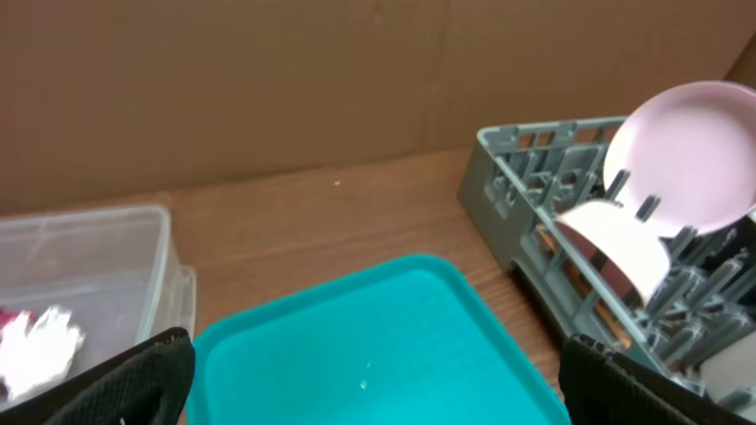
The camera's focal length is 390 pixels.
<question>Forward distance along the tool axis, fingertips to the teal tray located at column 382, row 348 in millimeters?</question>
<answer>220 millimeters.</answer>
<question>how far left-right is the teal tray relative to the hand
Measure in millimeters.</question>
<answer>Right 3 millimeters.</answer>
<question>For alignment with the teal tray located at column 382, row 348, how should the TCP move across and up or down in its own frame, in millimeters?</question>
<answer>Right 3 millimeters, down 224 millimeters.</answer>
